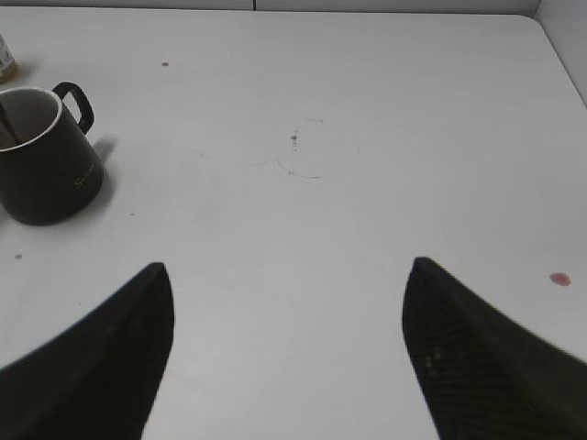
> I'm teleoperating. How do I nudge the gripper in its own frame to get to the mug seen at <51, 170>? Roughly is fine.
186 millimetres to the left, 52 millimetres down, 245 millimetres forward
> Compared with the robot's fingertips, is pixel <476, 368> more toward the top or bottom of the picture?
Bottom
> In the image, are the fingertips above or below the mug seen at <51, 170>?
Below
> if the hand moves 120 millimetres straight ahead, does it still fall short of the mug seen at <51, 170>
Yes
